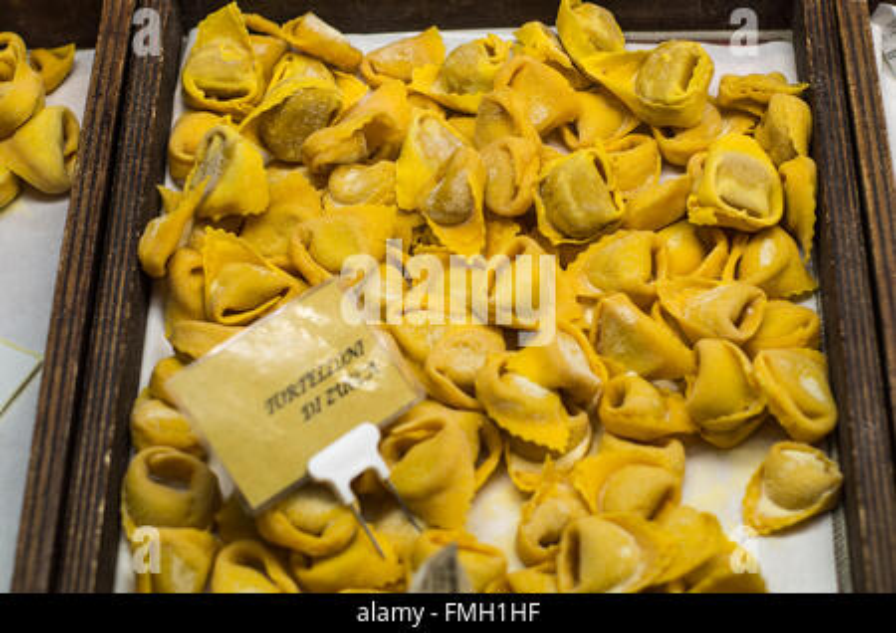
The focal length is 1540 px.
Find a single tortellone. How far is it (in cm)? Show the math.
Location: (791, 486)
Endpoints: (745, 520), (829, 458)
Apparent size = √((829 − 745)² + (520 − 458)²) = 104 px
Physical size ≈ 4.1 cm
Depth = focal length × physical size / apparent size = 1540 × 4.1 / 104 = 60.7 cm
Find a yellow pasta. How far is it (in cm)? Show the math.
Location: (723, 393)
Endpoints: (715, 339), (733, 444)
Apparent size = √((733 − 715)² + (444 − 339)²) = 107 px
Physical size ≈ 4.3 cm
Depth = focal length × physical size / apparent size = 1540 × 4.3 / 107 = 61.9 cm
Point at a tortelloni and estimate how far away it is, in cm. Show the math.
Location: (658, 82)
Endpoints: (586, 70), (707, 90)
Apparent size = √((707 − 586)² + (90 − 70)²) = 123 px
Physical size ≈ 5.6 cm
Depth = focal length × physical size / apparent size = 1540 × 5.6 / 123 = 70.1 cm
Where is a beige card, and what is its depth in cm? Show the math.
Location: (291, 391)
Endpoints: (204, 434), (385, 345)
Apparent size = √((385 − 204)² + (434 − 345)²) = 202 px
Physical size ≈ 7.8 cm
Depth = focal length × physical size / apparent size = 1540 × 7.8 / 202 = 59.5 cm
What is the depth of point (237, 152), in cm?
67.1
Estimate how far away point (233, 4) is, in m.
0.728
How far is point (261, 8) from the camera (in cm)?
75.5
